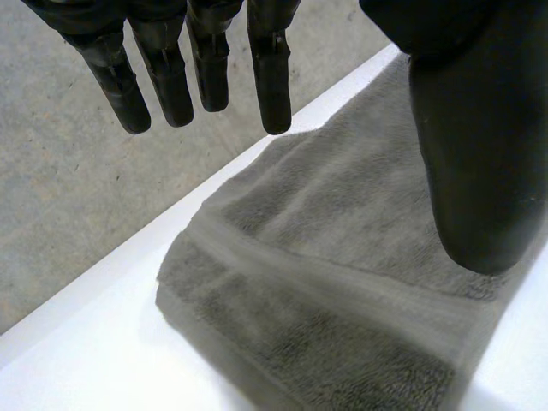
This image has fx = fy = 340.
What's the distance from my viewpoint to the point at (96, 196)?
Around 23 inches
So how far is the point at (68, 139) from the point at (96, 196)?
Around 4 inches
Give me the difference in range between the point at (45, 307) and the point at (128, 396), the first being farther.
Around 11 inches
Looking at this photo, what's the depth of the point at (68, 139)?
Around 22 inches
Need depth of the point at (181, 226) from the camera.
Around 21 inches
